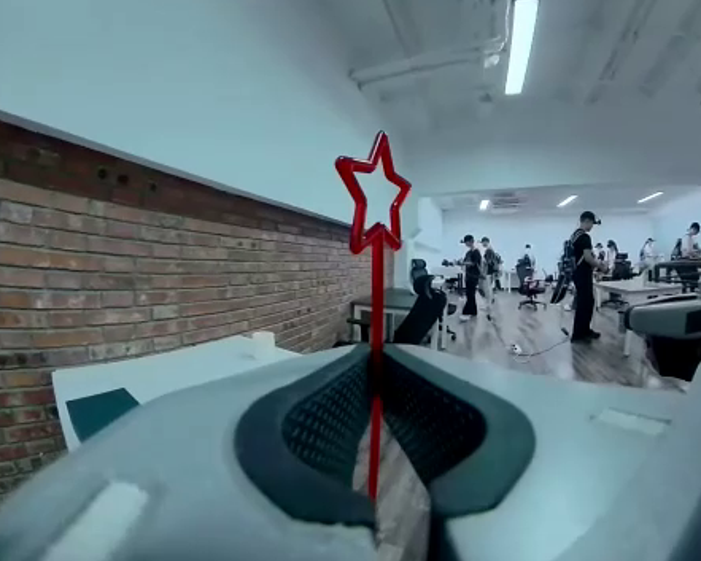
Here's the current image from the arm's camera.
### How far away does the spot at [352, 132] sit from the point where this was shot? Give it in metres. A rough figure will do.
approximately 1.7 m

### what is distance between the spot at [352, 132] and the spot at [504, 299]
Give it in metres. A rough figure will do.
approximately 5.0 m

### What distance is the spot at [550, 142] from the camera at? Give it in metres. A rough figure will do.
approximately 2.2 m

### Let me know the depth of the spot at [248, 363]. Give it in metres. A rough figure will do.
approximately 0.9 m

### distance from camera to the spot at [517, 132]? Give it in metres. A rough figure will do.
approximately 2.3 m

### what is the distance from camera to the spot at [504, 299] minus the distance to the spot at [491, 185]
Give it in metres. A rough figure will do.
approximately 2.3 m

### Is the spot at [539, 210] in excess of 7.3 m from the lens? Reply YES or NO.
NO

